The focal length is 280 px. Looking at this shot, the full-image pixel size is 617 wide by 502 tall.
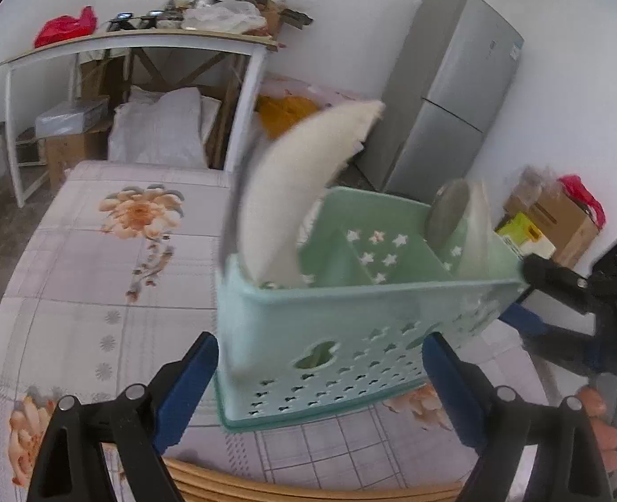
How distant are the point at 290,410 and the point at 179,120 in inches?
53.46

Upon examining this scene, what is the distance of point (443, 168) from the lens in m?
1.642

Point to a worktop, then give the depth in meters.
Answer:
[108, 303], 0.182 meters

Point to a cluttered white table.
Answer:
(139, 44)

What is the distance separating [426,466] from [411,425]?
0.129 ft

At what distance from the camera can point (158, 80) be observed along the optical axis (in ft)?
4.150

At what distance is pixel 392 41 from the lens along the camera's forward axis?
4.982ft

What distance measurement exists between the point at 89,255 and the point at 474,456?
16.09 inches

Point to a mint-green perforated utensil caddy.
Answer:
(362,321)

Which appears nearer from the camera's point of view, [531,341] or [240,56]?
[531,341]

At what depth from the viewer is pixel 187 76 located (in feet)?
4.221

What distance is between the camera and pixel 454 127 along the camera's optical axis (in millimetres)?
1449

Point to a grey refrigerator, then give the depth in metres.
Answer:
[446, 93], 1.304 metres

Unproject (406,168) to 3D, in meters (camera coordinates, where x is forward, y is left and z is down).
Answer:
(1.628, -0.624, -0.532)

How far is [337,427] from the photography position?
167 mm

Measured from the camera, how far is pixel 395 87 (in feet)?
5.324

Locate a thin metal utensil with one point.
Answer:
(230, 218)

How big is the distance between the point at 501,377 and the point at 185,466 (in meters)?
0.334

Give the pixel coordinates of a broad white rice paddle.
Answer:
[293, 196]

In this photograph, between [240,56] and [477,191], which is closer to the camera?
[477,191]

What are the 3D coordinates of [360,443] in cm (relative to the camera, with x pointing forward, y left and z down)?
(16.0, -3.7, 13.9)

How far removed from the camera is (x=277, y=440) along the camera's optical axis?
0.149m

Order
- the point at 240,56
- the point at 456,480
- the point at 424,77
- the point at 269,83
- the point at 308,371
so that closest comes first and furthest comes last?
the point at 308,371 → the point at 456,480 → the point at 240,56 → the point at 424,77 → the point at 269,83
